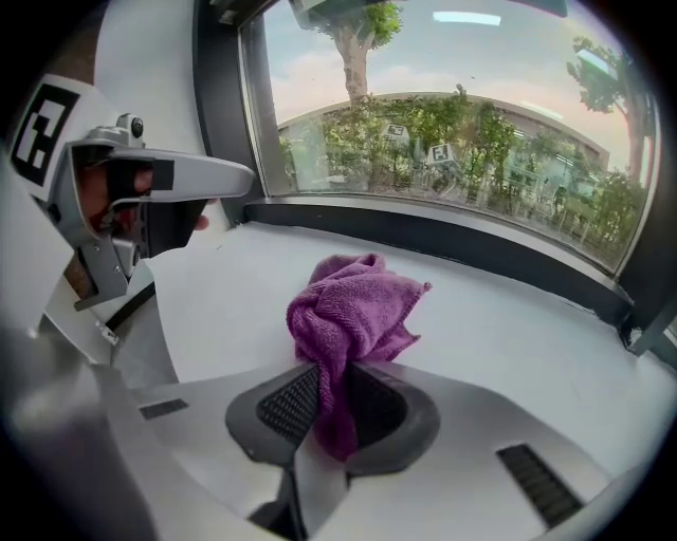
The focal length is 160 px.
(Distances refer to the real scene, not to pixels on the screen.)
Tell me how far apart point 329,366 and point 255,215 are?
439 mm

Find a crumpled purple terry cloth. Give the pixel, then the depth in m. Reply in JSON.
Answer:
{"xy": [354, 305], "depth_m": 0.104}

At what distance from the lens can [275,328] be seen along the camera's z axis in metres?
0.149

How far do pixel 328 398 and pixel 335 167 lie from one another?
0.392 meters

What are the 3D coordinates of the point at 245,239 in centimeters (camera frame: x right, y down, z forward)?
(-19.8, -7.8, 31.4)

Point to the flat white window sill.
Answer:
(528,328)

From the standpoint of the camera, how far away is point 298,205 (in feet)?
0.982

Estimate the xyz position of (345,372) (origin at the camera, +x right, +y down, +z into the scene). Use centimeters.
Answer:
(0.5, 6.5, 9.6)

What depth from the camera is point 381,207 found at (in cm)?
21.9

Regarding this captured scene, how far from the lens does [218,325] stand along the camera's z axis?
15.5 centimetres

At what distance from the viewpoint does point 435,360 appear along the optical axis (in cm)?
10.3

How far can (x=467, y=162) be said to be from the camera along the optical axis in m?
0.178

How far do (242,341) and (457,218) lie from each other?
28.0cm

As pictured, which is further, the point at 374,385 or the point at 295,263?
the point at 295,263

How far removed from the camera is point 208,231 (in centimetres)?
36.3

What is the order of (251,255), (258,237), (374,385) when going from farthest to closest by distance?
1. (258,237)
2. (251,255)
3. (374,385)

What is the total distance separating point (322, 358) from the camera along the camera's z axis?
9.5 centimetres

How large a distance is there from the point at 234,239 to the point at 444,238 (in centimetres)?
40.8

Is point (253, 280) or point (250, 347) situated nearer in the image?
point (250, 347)
